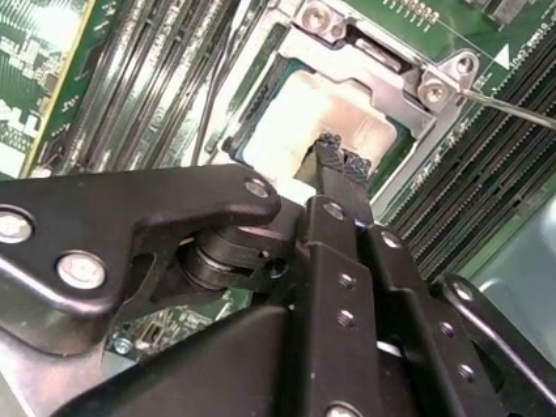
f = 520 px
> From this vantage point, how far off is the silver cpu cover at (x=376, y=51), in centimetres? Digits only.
16.6
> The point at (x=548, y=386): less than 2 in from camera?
nope
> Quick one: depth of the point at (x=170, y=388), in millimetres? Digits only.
64
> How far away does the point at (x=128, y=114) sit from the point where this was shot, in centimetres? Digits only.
18.0
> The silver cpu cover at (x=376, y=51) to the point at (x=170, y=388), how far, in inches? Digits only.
5.2
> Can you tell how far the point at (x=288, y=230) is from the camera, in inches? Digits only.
4.6
